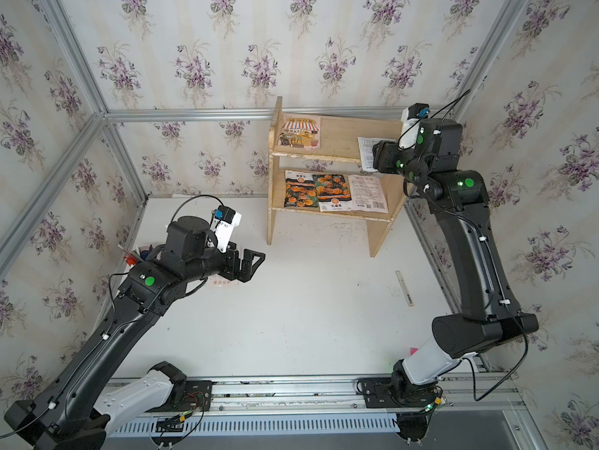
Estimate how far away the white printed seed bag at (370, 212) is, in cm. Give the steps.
Edges: (353, 210), (388, 213)
True size ≈ 11.2 cm
Apparent size = √((388 − 353)² + (213 − 210)²) = 35 px
Focal length ≈ 280 px
Distance = focal length × true size ÷ apparent size = 280 × 11.2 ÷ 35 = 89.6 cm
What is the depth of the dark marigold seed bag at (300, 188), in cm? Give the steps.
Edges: (284, 188), (317, 188)
True size ≈ 11.4 cm
Apparent size = 317 − 284 = 33 px
Distance = focal length × true size ÷ apparent size = 280 × 11.4 ÷ 33 = 96.7 cm
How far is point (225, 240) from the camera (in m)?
0.583
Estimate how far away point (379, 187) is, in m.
0.961
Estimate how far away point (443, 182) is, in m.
0.456
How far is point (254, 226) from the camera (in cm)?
112.1
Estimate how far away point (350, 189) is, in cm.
95.0
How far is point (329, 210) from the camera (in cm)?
89.4
